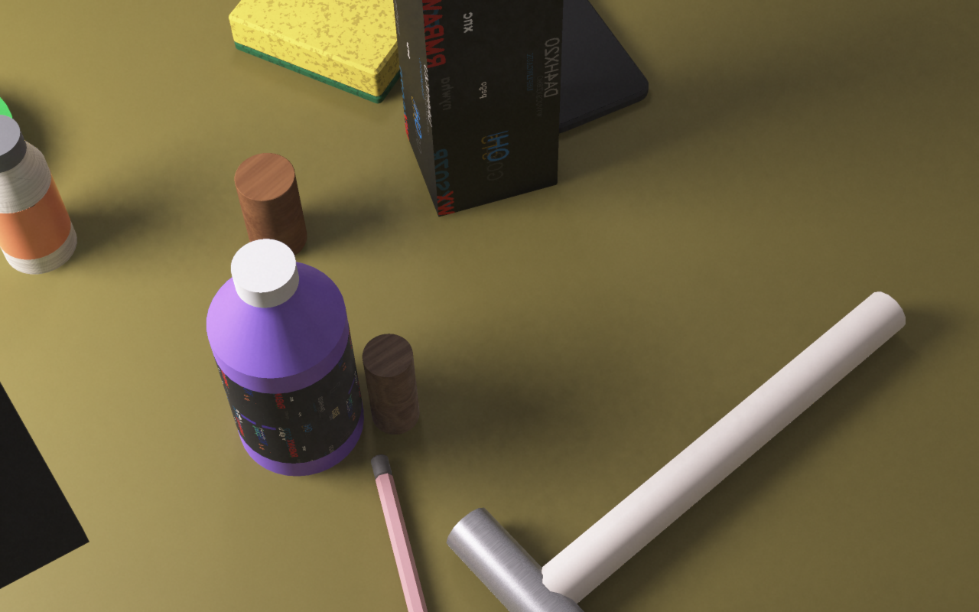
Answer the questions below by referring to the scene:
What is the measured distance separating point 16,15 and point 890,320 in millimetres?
586

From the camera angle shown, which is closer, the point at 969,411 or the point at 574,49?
the point at 969,411

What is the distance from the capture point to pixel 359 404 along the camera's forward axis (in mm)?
813

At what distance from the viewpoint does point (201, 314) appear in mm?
876

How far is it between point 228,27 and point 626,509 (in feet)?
1.409

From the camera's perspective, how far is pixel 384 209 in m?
0.914

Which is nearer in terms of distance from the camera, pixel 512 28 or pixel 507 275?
pixel 512 28

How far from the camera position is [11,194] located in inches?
32.79

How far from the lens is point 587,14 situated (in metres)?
0.985

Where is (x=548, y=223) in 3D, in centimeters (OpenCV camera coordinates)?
(3.5, -4.8, 90.6)

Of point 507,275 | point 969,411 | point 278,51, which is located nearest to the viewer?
point 969,411

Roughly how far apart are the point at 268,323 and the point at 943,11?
0.519m

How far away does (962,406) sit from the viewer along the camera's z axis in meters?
0.835

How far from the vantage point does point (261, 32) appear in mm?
956

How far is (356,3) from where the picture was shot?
96.4 centimetres

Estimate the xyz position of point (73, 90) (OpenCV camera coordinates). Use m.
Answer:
(-0.262, -0.135, 0.969)

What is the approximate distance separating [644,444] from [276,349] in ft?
0.706
